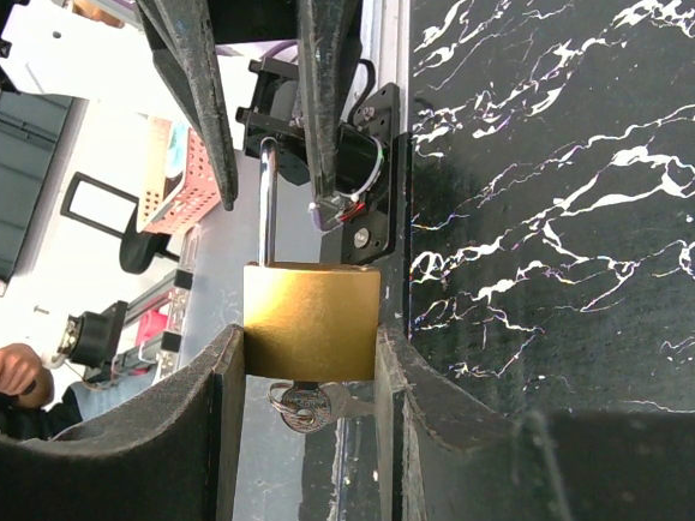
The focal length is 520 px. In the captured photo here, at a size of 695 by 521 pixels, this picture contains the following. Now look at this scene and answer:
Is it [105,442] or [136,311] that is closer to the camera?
[105,442]

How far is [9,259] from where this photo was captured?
6.429ft

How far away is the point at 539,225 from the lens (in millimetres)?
353

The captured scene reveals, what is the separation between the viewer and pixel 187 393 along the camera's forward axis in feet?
0.299

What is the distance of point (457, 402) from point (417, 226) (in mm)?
372

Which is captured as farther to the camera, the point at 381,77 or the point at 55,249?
the point at 55,249

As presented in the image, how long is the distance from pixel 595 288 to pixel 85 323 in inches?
38.54

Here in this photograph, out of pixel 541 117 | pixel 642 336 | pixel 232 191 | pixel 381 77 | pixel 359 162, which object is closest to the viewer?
pixel 232 191

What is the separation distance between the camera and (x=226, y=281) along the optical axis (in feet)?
2.479

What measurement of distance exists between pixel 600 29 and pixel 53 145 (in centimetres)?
232.7

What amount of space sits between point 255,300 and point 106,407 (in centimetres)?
98.1

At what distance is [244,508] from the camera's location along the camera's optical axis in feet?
1.726

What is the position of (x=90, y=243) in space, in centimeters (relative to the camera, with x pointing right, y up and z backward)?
(-105.7, 7.1, -211.8)

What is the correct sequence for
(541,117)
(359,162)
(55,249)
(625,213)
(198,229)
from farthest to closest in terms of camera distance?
(55,249)
(198,229)
(359,162)
(541,117)
(625,213)

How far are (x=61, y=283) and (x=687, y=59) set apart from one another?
2.190 meters

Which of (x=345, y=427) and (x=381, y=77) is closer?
(x=345, y=427)

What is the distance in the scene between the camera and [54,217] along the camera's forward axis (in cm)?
208.6

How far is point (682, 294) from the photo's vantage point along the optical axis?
26.9 cm

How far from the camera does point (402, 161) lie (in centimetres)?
50.3

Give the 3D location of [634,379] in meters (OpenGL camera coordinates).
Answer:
(0.151, -0.063, -0.273)

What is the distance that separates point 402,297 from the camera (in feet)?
1.441

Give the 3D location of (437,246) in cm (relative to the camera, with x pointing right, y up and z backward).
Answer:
(7.3, 1.1, -42.5)
